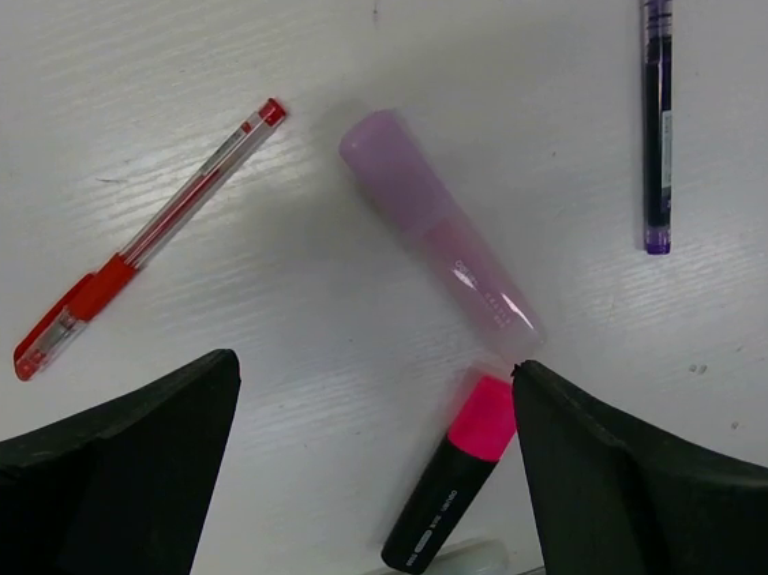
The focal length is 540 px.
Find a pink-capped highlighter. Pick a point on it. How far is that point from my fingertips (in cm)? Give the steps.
Where the fingertips would meet: at (372, 368), depth ≈ 14.9 cm
Pink-capped highlighter: at (452, 474), depth ≈ 23.7 cm
Ahead = object depth - fingertip depth = 23.7 - 14.9 = 8.8 cm
Right of the fingertips ≈ 3.2 cm
Down from the fingertips ≈ 5.7 cm
Distance = √(ahead² + right² + down²) = √(8.8² + 3.2² + 5.7²) = 11.0 cm
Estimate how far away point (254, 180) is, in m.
0.205
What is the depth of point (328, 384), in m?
0.233
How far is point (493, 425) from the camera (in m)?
0.232
